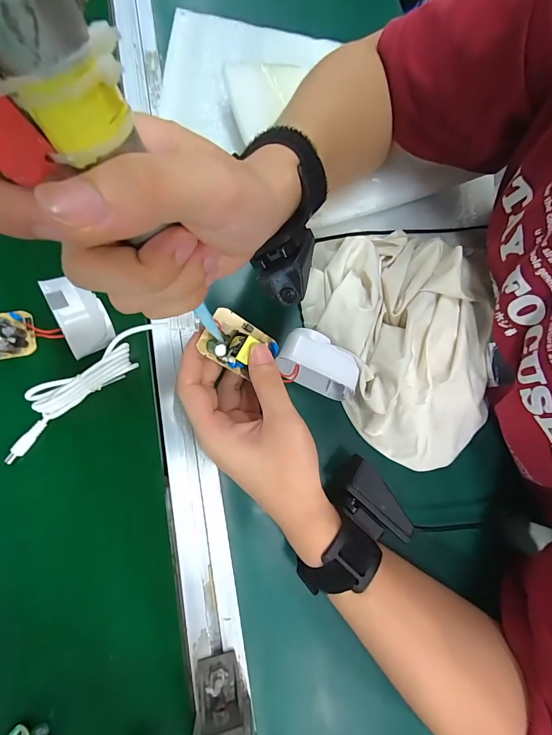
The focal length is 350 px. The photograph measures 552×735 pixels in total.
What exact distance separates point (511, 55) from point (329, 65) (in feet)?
0.42

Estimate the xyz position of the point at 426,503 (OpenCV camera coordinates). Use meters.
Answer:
(0.134, 0.121, 0.311)

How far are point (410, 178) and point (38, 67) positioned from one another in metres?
0.34

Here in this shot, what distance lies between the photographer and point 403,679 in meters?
0.23

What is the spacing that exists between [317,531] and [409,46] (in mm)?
352

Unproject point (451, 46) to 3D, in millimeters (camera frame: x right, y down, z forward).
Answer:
(119, -217, 236)

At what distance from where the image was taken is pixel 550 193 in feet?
0.72

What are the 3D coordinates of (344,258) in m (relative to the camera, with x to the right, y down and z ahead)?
(0.060, -0.095, 0.305)

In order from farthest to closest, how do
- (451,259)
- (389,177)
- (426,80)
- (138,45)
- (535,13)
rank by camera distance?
(138,45) > (389,177) > (451,259) > (426,80) > (535,13)

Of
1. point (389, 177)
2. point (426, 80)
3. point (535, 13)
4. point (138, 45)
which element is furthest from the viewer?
point (138, 45)

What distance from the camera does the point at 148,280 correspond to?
0.14 metres

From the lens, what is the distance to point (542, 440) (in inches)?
9.58

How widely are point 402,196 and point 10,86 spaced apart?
13.31 inches

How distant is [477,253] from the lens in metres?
0.34

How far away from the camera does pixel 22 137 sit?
9.8cm

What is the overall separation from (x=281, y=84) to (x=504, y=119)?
0.692ft

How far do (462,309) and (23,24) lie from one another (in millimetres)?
317

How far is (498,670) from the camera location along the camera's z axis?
0.736ft

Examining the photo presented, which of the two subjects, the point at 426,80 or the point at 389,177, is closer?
the point at 426,80

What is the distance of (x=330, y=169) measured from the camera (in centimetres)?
31.0

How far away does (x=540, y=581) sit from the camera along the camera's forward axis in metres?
0.24

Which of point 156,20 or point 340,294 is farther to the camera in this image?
point 156,20

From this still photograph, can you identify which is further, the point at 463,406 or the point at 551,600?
the point at 463,406
